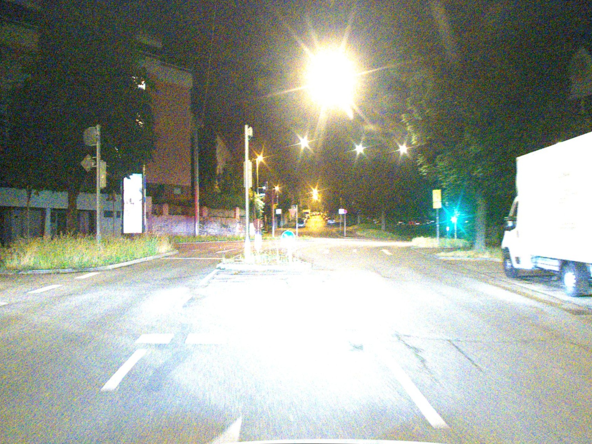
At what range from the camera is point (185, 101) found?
52.3 meters

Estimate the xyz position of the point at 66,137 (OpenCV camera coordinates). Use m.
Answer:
(-10.42, -3.67, 27.30)

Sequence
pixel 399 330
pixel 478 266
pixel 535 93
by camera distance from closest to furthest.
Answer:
pixel 399 330 < pixel 478 266 < pixel 535 93

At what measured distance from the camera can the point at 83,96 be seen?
29.1 meters

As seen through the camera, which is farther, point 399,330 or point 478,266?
point 478,266

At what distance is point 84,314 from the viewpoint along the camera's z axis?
962 centimetres

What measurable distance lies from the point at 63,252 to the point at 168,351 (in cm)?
1137

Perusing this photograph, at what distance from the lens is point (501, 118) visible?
69.3ft

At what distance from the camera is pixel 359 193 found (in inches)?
2882

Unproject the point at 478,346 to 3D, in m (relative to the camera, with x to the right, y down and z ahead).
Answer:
(2.24, 1.46, 7.29)

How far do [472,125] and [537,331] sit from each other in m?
14.5

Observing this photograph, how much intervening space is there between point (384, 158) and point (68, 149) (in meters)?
49.0

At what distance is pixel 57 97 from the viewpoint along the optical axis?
2664cm

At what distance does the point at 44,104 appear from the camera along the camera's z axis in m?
30.0

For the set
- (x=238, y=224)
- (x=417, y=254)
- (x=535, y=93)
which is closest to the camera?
(x=535, y=93)

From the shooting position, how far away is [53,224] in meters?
41.7

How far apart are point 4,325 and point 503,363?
22.9ft

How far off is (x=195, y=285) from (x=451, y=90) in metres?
12.9

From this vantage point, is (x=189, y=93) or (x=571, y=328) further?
(x=189, y=93)

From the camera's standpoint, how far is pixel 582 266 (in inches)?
463

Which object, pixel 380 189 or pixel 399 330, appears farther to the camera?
pixel 380 189

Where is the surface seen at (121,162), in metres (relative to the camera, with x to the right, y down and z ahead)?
(-8.99, -2.89, 30.92)

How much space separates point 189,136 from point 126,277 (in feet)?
125
